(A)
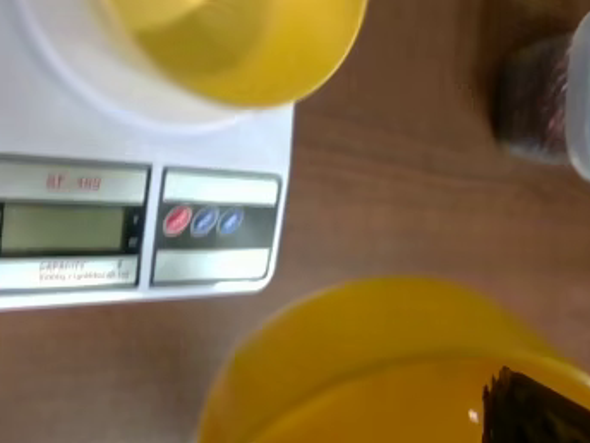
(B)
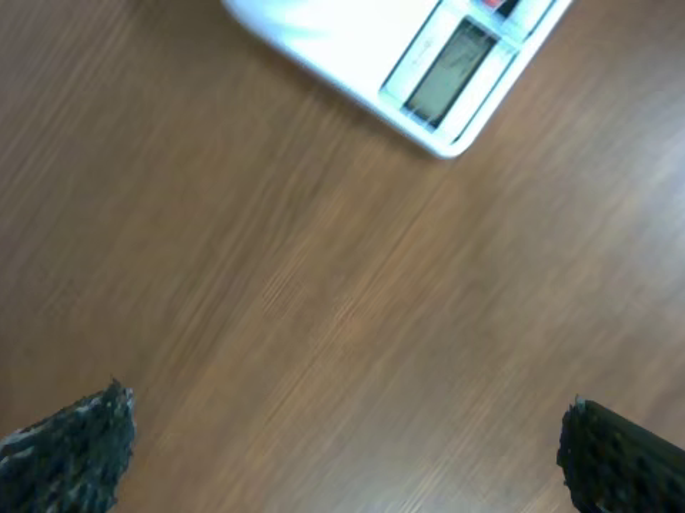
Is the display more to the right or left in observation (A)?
Left

